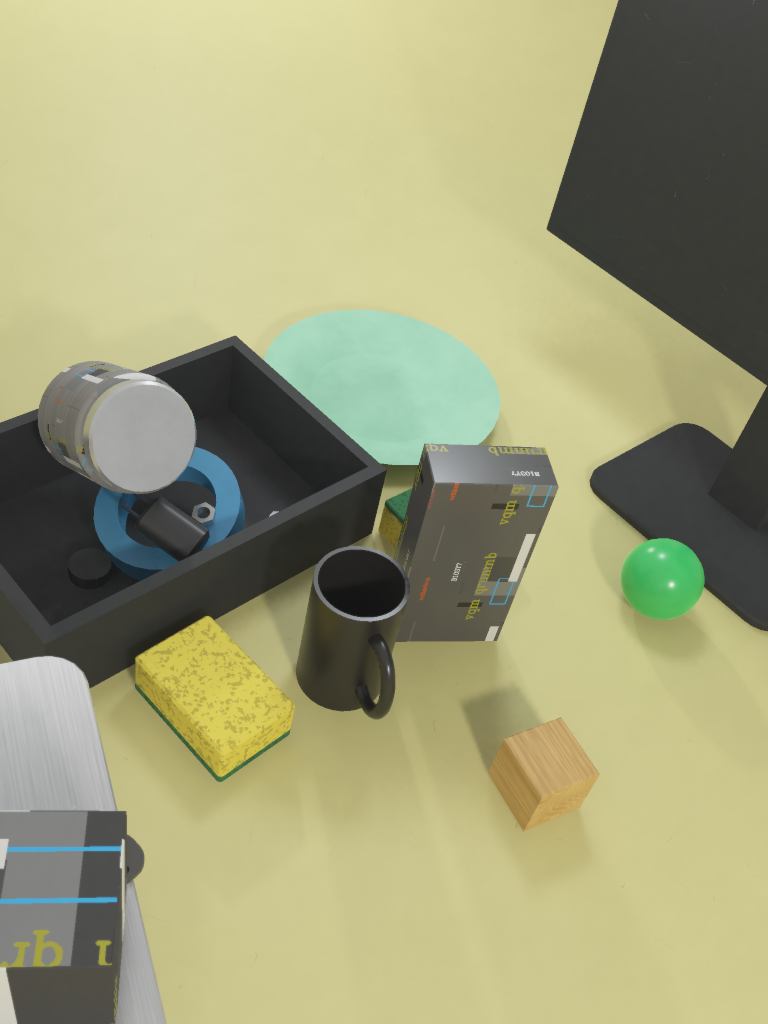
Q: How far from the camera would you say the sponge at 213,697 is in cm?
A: It's 71.5 centimeters away.
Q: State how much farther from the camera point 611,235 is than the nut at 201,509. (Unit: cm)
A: Approximately 14.7 centimeters.
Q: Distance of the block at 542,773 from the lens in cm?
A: Approximately 70.4 centimeters.
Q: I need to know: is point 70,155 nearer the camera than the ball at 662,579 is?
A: No
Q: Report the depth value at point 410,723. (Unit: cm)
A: Estimated at 77.1 centimeters.
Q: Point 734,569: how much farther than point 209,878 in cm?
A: 26.2 centimeters.
